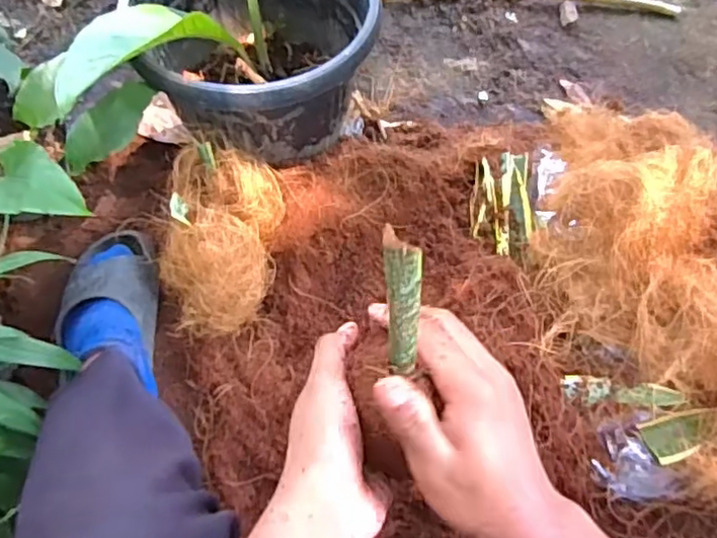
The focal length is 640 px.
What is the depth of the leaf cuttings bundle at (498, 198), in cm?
90.6
